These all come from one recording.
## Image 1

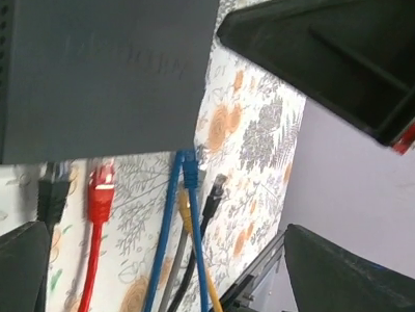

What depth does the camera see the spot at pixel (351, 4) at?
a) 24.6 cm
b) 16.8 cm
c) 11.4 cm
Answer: b)
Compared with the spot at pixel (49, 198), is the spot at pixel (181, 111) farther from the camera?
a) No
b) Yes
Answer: b)
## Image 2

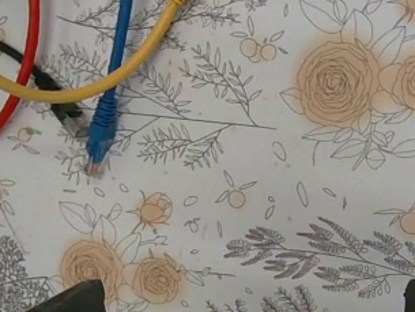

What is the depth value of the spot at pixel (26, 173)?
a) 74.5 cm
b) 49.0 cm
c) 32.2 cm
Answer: c)
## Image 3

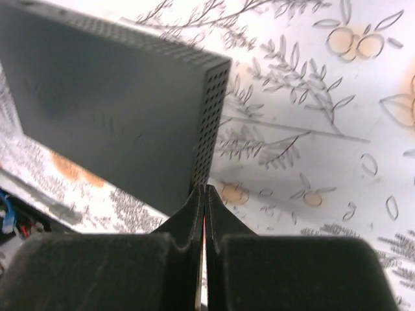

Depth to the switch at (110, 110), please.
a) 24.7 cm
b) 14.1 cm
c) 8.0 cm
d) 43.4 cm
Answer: b)
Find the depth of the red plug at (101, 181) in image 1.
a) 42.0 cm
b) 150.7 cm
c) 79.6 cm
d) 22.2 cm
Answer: d)
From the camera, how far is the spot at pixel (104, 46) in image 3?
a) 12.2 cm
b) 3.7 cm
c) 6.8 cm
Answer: a)
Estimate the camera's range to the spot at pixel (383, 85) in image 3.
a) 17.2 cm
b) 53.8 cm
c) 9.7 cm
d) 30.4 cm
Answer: c)
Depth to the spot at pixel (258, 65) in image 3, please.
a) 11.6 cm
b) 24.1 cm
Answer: a)
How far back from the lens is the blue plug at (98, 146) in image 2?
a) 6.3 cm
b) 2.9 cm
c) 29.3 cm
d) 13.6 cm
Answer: c)
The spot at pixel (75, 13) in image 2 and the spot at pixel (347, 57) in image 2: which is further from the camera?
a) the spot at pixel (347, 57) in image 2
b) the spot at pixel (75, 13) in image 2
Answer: b)
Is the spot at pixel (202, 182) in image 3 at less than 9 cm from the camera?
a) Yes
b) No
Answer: b)
